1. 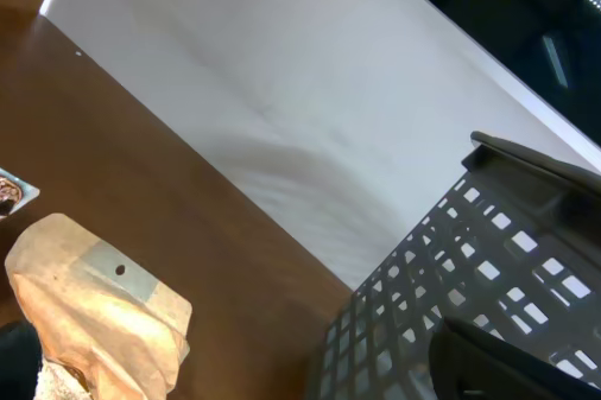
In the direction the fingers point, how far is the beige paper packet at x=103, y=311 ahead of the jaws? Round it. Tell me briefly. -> 12 centimeters along the approach axis.
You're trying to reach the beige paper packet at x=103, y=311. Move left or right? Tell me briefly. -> Hmm, left.
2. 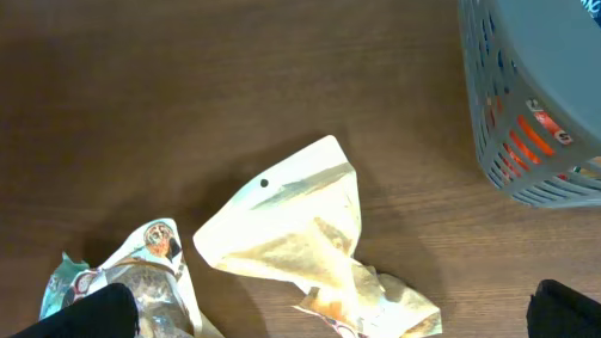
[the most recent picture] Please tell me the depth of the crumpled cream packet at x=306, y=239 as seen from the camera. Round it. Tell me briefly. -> 32 centimeters or so.
